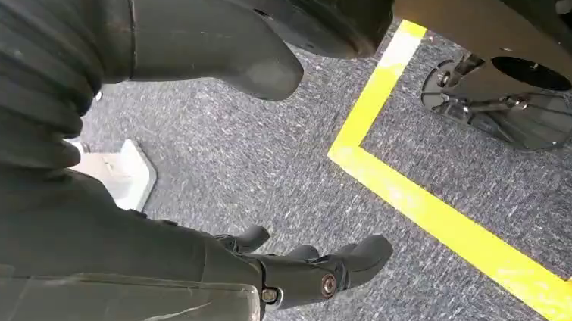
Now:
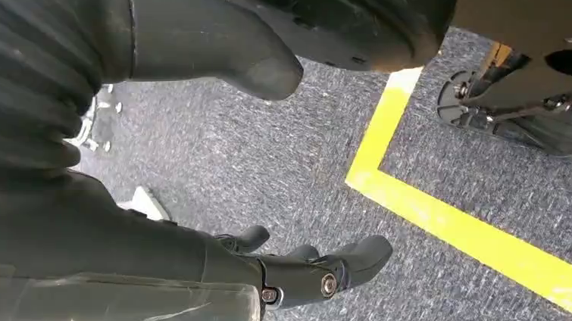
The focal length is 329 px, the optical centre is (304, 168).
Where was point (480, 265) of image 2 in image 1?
[439, 244]
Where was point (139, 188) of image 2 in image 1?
[128, 140]
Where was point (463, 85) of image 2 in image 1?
[446, 74]
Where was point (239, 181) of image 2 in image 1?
[227, 144]
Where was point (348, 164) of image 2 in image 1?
[332, 138]
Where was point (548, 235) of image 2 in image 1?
[502, 223]
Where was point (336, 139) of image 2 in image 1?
[324, 113]
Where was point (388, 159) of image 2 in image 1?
[370, 137]
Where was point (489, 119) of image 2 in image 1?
[465, 109]
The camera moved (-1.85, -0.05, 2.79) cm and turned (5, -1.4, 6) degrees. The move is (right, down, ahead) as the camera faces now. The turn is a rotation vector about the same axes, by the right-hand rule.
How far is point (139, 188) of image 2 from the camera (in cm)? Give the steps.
In image 1: (128, 140)
Lens distortion: small
Corrected for the turn = (128, 140) rotated by (-5, 1.4, -6) degrees = (138, 187)
Shift in x = 138 - 139 = -1 px, too small to triangulate
Depth by eye: about 127.2 cm
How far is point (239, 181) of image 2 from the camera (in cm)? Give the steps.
In image 1: (227, 144)
Lens distortion: small
Corrected for the turn = (227, 144) rotated by (-5, 1.4, -6) degrees = (235, 180)
Shift in x = 235 - 239 = -4 px, too small to triangulate
Depth by eye: about 93.2 cm
